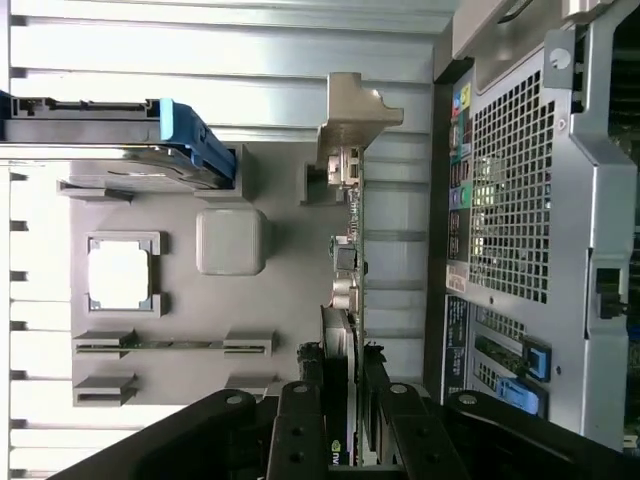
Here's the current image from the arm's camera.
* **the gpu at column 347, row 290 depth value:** 0.156 m
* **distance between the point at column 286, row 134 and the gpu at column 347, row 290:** 0.190 m
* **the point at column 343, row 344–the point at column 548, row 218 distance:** 0.115 m
